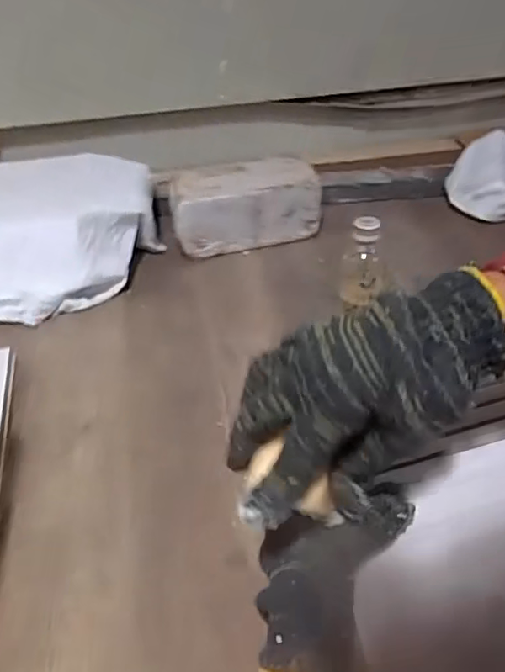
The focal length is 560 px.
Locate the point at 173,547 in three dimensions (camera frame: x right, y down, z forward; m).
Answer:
(-0.077, 0.206, 0.530)

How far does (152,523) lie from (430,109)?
106.3 cm

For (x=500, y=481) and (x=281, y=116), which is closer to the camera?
(x=500, y=481)

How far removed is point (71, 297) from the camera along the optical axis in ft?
2.778

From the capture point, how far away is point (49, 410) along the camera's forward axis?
0.696 m

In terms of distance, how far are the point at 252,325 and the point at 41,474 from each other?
1.109 feet

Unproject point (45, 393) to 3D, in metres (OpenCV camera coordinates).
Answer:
(-0.259, 0.075, 0.720)

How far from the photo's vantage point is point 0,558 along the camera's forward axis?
1.727ft

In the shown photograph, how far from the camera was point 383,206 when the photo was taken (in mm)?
1056

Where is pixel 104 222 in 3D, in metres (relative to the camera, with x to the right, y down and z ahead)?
(-0.216, -0.163, 0.875)

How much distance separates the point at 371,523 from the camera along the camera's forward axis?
30.7 centimetres

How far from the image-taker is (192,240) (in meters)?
0.928

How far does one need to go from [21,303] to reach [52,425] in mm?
230

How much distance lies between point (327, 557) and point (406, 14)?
1062 mm

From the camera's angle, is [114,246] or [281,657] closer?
[281,657]

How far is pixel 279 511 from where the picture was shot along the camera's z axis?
0.280 m

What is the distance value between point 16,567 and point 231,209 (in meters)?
0.600

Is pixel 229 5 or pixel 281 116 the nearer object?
pixel 229 5

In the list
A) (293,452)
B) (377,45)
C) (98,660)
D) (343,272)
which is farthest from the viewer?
(377,45)

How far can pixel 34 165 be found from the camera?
0.960 m

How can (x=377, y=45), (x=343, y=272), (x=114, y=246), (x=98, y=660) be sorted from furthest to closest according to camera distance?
(x=377, y=45)
(x=114, y=246)
(x=343, y=272)
(x=98, y=660)

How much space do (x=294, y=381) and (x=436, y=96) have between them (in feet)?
3.714

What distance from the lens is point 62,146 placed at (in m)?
1.184
